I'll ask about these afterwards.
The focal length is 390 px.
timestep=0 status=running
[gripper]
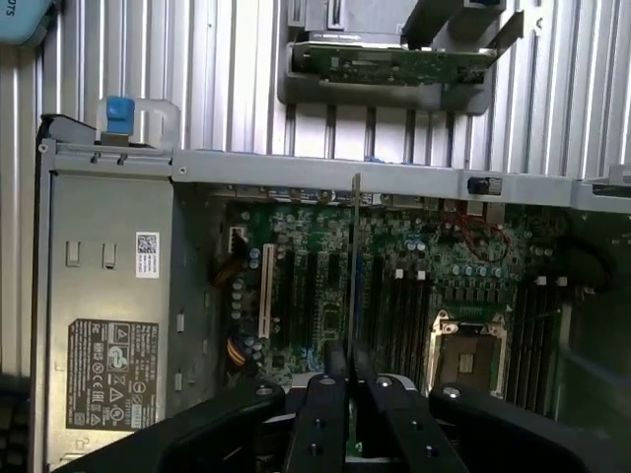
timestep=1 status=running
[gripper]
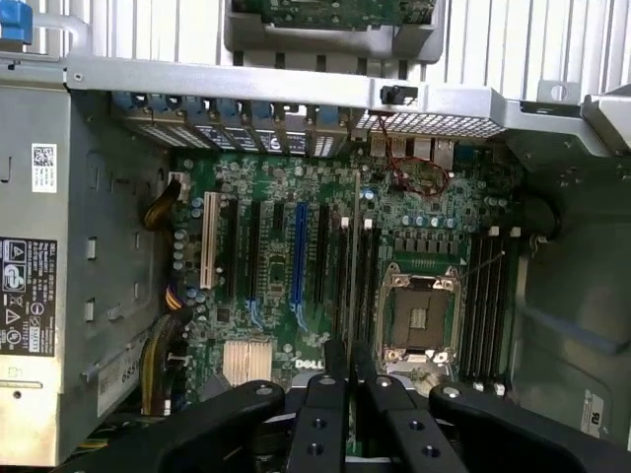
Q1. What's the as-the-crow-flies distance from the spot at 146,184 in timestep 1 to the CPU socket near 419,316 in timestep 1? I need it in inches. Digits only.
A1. 10.5

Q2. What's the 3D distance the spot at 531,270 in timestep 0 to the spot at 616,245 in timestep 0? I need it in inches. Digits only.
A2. 2.9

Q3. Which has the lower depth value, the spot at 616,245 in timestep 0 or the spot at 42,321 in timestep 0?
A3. spot at 42,321 in timestep 0

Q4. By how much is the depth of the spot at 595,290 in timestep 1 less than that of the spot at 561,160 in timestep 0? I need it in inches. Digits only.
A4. 4.6

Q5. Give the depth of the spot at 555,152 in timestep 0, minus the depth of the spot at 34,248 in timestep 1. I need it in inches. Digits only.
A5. 7.2

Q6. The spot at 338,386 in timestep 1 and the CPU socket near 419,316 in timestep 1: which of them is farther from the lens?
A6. CPU socket near 419,316 in timestep 1

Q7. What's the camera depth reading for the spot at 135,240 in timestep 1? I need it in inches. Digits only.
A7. 11.7

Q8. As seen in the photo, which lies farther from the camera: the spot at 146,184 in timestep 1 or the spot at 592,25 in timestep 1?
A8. spot at 592,25 in timestep 1

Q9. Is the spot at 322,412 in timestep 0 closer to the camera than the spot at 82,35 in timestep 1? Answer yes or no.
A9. Yes

